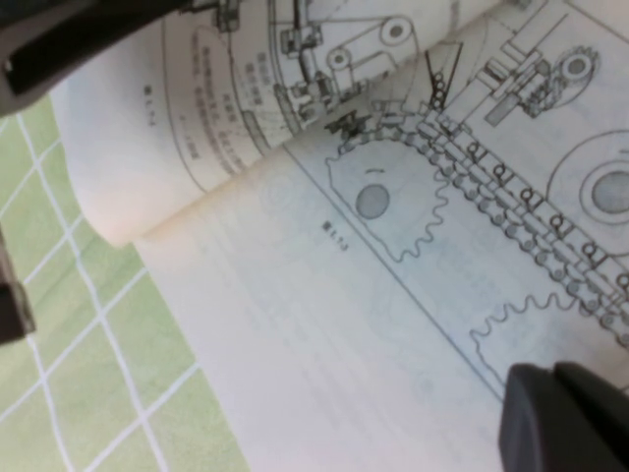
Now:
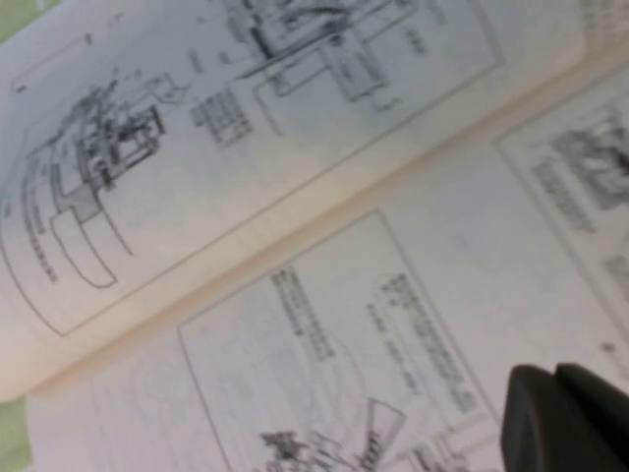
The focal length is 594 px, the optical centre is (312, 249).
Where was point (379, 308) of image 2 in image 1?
out of view
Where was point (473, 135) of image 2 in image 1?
out of view
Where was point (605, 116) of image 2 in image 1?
out of view
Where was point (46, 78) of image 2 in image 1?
out of view
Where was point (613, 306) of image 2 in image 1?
out of view
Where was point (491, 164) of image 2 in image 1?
out of view
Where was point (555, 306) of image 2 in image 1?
out of view
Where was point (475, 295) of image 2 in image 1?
out of view
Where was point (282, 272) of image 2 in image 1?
out of view
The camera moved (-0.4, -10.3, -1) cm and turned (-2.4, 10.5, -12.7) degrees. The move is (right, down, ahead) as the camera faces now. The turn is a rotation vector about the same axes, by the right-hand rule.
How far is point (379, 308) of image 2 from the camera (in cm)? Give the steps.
Match in image 1: out of view, so can't triangulate
Depth ≈ 18.3 cm
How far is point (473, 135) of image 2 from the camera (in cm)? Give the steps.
Match in image 1: out of view, so can't triangulate
Depth ≈ 18.7 cm
